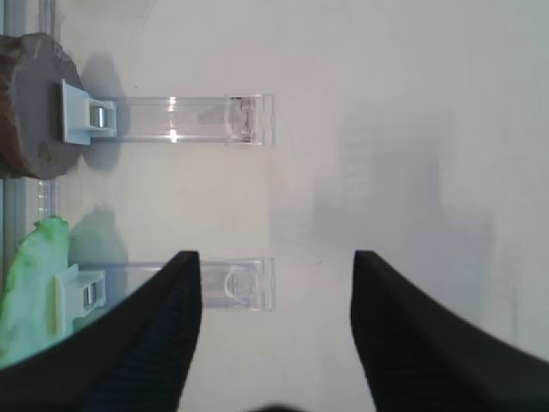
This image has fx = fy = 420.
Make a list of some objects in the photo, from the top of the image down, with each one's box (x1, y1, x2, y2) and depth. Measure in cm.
1. brown round object: [0, 33, 83, 179]; 24.7 cm
2. white plastic clip: [62, 80, 117, 145]; 27.7 cm
3. clear plastic strip: [94, 94, 274, 145]; 32.0 cm
4. green plastic object: [0, 216, 69, 368]; 24.3 cm
5. clear plastic strip: [78, 258, 276, 312]; 32.4 cm
6. white plastic clip: [54, 264, 106, 337]; 28.6 cm

